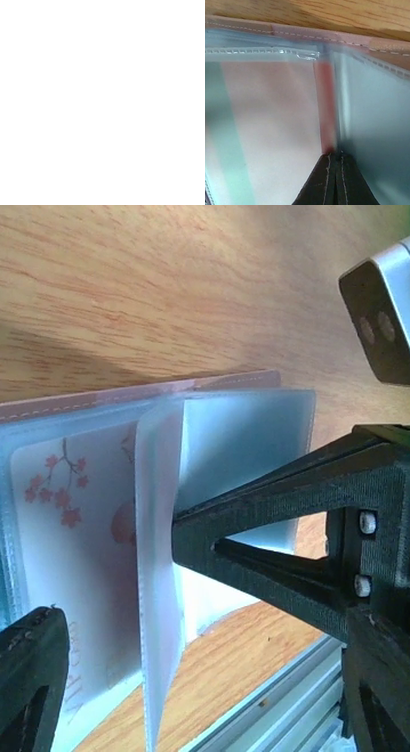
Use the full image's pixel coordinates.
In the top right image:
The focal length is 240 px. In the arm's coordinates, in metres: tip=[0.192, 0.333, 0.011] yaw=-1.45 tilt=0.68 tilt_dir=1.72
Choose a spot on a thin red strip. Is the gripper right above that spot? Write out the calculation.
Thin red strip: pixel (327, 101)
Going straight down, the gripper lands at: (336, 166)
Error right in the image ≈ -0.006 m
Error up in the image ≈ 0.027 m
Image right, in the arm's axes = (cos(yaw), sin(yaw)) = (cos(-1.45), sin(-1.45)) = (0.121, -0.993)
Image up, in the arm's axes = (-sin(yaw), cos(yaw)) = (0.993, 0.121)
Move = error right × image right + error up × image up = -0.006 × (0.121, -0.993) + 0.027 × (0.993, 0.121) = (0.026, 0.009) m
Target = tip + move = (0.192, 0.333) + (0.026, 0.009) = (0.218, 0.342) m
Length of the move = √(0.026² + 0.009²) = 0.028 m
Lined up (within 0.02 m)? 0.028 ≥ 0.02, so no
